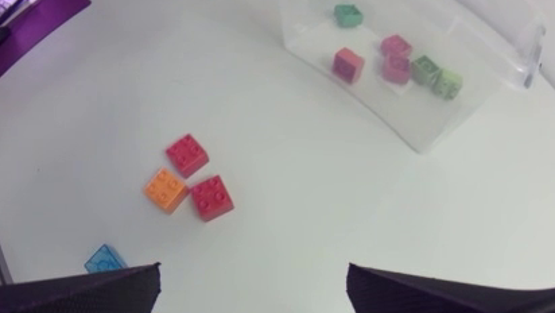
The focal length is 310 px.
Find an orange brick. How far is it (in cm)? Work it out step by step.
Position in the image: (166, 189)
Edges: (156, 203), (177, 176)
Size in the image = √((177 - 156)² + (203 - 176)²) = 34 px
True size ≈ 3.2 cm
Distance = focal length × true size / size in the image = 310 × 3.2 / 34 = 29.2 cm
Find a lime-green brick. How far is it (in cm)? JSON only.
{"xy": [423, 68], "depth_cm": 21.8}
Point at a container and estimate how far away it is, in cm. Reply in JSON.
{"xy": [462, 39], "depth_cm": 15.5}
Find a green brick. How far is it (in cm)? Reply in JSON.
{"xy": [348, 15], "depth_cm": 24.1}
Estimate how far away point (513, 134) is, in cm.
32.0
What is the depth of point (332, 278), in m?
0.268
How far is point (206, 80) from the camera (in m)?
0.355
